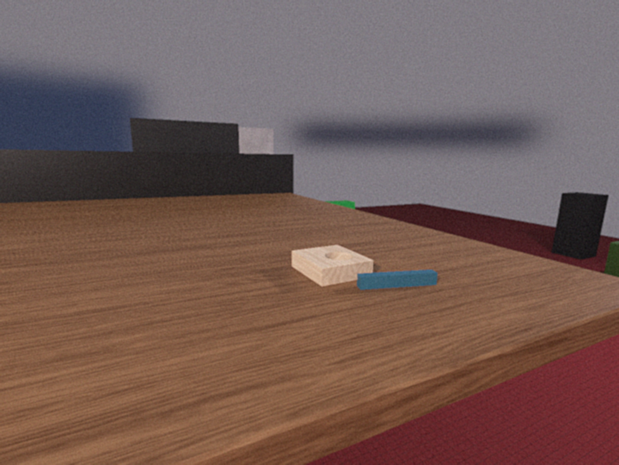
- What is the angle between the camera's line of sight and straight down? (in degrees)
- 77°
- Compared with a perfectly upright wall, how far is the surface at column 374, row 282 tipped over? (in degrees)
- 0°
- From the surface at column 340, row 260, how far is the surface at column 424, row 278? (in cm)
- 9.3 cm
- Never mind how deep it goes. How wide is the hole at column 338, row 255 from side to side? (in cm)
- 3.4 cm
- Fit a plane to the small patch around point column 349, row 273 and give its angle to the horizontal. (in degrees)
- 90°
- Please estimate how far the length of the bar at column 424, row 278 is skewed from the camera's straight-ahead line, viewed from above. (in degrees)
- 79°
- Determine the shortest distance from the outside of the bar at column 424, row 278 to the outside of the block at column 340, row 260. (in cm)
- 1.5 cm
